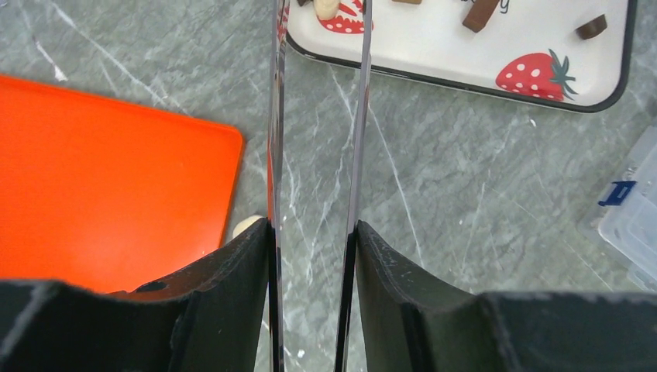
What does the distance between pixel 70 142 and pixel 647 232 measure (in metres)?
0.539

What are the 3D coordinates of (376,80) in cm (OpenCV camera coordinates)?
(5.0, -10.8, 33.8)

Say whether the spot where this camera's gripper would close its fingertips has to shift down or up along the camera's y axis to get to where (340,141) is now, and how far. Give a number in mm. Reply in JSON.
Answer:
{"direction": "up", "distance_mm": 64}

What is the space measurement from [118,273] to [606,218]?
0.459 m

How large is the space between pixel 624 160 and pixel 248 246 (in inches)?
16.01

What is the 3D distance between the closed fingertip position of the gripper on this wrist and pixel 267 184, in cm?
18.6

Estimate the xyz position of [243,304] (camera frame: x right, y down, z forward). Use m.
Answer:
(-0.026, 0.036, 0.103)

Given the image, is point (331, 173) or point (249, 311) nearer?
point (249, 311)

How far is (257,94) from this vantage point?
1.087 ft

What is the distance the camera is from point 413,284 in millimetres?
78

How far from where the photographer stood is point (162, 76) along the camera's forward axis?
32.8 centimetres

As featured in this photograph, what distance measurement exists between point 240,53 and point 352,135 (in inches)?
5.45

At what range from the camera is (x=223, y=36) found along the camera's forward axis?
0.333 m

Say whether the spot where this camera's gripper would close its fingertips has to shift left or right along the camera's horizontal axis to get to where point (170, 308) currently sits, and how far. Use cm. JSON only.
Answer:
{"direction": "left", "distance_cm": 2.0}

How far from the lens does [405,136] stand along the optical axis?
0.336 m

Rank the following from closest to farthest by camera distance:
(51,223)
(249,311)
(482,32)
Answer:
(249,311) → (51,223) → (482,32)

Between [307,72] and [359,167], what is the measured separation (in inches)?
4.29

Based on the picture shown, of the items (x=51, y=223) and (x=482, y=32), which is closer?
(x=51, y=223)

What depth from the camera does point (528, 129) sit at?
343 mm

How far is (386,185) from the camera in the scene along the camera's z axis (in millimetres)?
333

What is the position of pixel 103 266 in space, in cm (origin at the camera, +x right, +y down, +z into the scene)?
(-21.3, 7.5, 31.5)

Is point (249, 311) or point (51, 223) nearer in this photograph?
point (249, 311)

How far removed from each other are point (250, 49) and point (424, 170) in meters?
0.212

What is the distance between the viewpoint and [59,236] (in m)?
0.314

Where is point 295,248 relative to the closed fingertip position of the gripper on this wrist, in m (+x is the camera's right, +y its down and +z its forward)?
(-0.025, 0.041, 0.176)

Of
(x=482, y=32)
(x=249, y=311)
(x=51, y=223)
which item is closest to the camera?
(x=249, y=311)

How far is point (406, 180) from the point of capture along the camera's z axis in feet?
1.095
